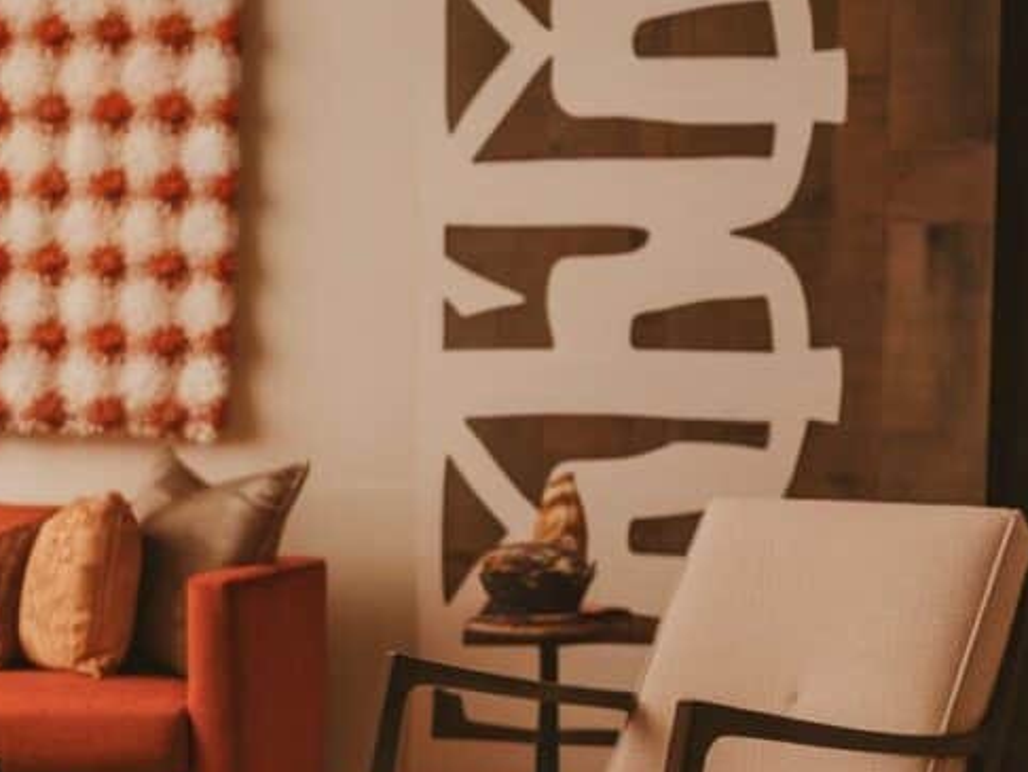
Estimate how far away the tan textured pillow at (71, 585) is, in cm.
437.5
